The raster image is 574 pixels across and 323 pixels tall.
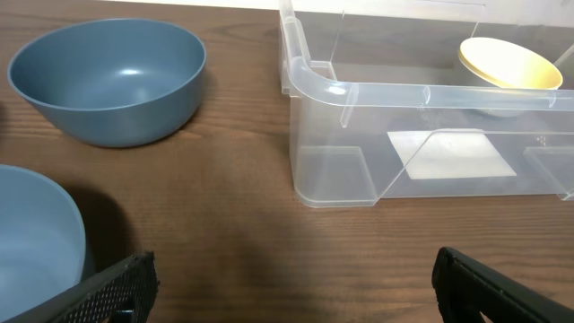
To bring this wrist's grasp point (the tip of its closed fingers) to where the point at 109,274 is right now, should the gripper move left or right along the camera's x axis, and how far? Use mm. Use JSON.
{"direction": "left", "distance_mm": 47}

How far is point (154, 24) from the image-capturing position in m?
0.326

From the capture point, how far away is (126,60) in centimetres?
34.5

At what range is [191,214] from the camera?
24.2 cm

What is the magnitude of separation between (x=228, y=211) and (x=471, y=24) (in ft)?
1.359

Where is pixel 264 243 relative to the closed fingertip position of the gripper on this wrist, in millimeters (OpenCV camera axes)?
(-19, 31, 137)

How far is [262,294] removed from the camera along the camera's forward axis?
206 millimetres

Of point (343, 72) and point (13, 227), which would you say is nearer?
point (13, 227)

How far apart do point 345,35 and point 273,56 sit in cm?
10.9

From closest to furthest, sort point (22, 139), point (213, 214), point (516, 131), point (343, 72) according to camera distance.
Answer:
point (516, 131) < point (213, 214) < point (22, 139) < point (343, 72)

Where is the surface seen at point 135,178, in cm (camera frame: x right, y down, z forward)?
(-13.7, 1.5, 26.0)

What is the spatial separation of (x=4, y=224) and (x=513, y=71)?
1.650 ft

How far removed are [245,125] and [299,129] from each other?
0.467ft

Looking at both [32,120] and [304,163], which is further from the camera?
[32,120]

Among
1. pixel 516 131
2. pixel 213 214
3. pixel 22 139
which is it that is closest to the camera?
pixel 516 131

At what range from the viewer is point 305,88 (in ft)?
0.497

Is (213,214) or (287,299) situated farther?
(213,214)

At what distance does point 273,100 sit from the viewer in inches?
14.13

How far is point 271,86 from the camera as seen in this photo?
378 mm

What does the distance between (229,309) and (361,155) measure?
139mm

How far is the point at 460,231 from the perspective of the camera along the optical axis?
10.21 inches

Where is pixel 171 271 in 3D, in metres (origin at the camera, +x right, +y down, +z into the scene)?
(-0.084, 0.079, 0.209)

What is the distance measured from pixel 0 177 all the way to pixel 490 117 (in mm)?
306

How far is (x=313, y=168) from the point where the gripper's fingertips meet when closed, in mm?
124

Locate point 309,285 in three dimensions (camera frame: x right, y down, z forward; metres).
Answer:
(0.016, 0.091, 0.213)

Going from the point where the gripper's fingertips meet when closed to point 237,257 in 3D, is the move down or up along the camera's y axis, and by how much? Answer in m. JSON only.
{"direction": "down", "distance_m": 0.038}

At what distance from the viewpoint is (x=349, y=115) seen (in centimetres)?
16.7
